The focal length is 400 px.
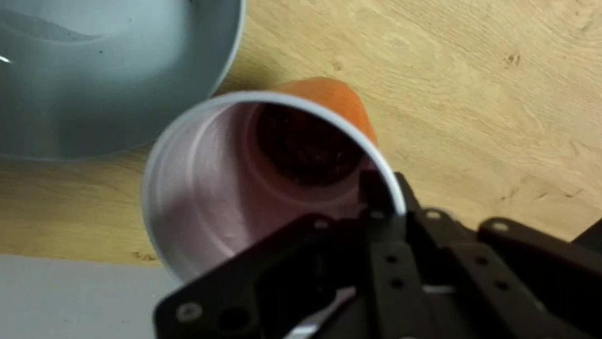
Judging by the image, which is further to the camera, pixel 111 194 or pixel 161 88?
pixel 111 194

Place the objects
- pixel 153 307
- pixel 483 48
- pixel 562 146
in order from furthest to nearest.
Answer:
1. pixel 562 146
2. pixel 153 307
3. pixel 483 48

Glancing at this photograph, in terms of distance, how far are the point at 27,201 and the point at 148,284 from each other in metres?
0.147

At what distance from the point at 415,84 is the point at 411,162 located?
3.95 inches

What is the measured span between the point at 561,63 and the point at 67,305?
0.514 meters

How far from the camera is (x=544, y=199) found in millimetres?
585

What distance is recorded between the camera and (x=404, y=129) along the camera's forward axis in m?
0.388

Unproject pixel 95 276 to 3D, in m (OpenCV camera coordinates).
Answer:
(-0.190, 0.099, 0.375)

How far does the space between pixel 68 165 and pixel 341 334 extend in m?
0.277

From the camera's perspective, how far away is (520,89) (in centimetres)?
40.4

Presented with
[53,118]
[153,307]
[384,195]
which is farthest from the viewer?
[153,307]

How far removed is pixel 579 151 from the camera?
52.4cm

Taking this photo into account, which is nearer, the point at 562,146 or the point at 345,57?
the point at 345,57

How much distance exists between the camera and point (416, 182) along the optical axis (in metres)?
0.454

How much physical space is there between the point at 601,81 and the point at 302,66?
1.163 ft

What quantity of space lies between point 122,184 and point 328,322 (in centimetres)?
27.6

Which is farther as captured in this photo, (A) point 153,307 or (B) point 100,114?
(A) point 153,307

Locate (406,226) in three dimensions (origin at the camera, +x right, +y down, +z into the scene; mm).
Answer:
(35, 19, 134)

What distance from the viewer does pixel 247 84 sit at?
0.298m

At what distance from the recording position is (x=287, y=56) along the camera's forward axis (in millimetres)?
294

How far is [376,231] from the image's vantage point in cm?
11.9

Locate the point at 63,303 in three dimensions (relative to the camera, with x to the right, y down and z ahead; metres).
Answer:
(-0.205, 0.116, 0.352)

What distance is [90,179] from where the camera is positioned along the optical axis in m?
0.307
